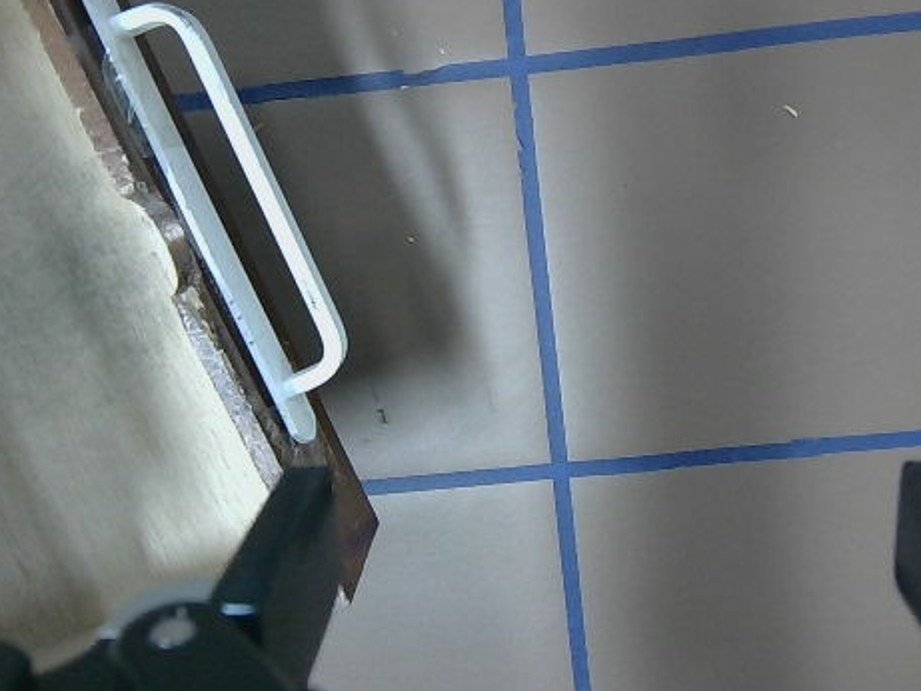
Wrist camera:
the long white bar handle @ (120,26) alignment move from the gripper axis = Left by 18.0 centimetres, up by 8.4 centimetres.
forward end effector travel left to the long white bar handle = 21.6 centimetres.
